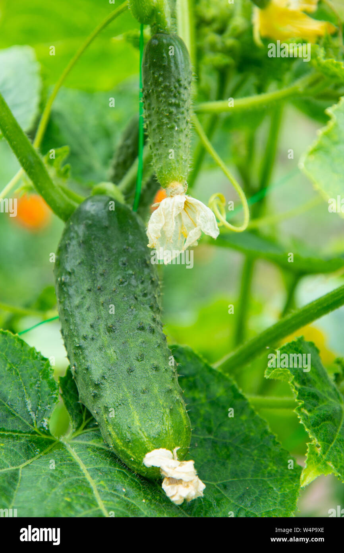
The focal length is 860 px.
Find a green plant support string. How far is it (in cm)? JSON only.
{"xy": [141, 132], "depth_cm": 32.7}
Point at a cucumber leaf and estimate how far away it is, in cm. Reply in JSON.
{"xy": [233, 449], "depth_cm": 31.7}
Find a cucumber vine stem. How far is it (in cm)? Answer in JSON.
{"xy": [257, 211], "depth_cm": 48.3}
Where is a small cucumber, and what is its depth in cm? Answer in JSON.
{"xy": [118, 332], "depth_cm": 29.8}
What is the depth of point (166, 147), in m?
0.284
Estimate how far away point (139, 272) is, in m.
0.312
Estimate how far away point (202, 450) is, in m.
0.315
